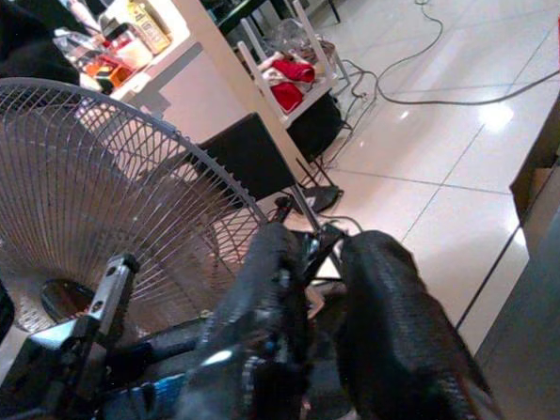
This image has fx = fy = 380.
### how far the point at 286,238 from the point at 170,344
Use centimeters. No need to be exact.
~8 cm

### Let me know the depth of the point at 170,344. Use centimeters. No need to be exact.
~14 cm

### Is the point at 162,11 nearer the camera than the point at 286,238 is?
no

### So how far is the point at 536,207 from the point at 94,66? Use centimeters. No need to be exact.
~127 cm

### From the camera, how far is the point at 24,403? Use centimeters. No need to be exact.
~12 cm

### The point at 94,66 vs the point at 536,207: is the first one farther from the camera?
yes

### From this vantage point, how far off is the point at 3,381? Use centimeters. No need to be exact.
~14 cm

